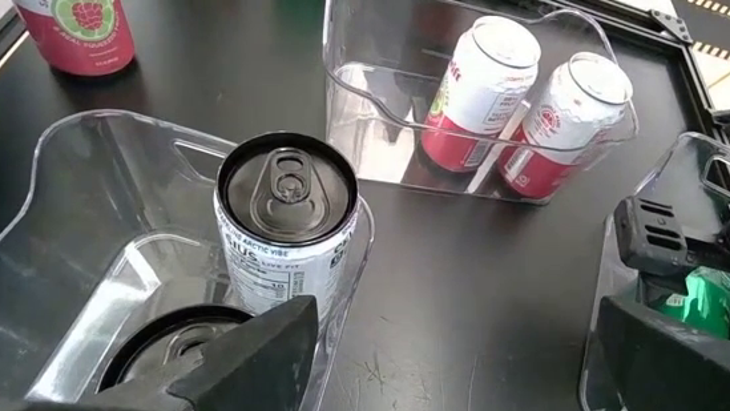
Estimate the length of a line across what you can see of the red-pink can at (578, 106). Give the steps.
Real size ≈ 13.1 cm
Edge pixels: (514, 189), (613, 61)
Size in pixels = sqrt((613 - 514)^2 + (189 - 61)^2) = 162 px
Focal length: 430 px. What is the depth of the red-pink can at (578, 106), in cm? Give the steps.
Distance from the camera = focal length * real size / size in pixels = 430 * 13.1 / 162 = 34.8 cm
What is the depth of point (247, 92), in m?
0.388
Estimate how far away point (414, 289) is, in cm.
34.0
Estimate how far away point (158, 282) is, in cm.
28.9
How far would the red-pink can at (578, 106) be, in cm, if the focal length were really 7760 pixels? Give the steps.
Distance from the camera = focal length * real size / size in pixels = 7760 * 13.1 / 162 = 627.5 cm
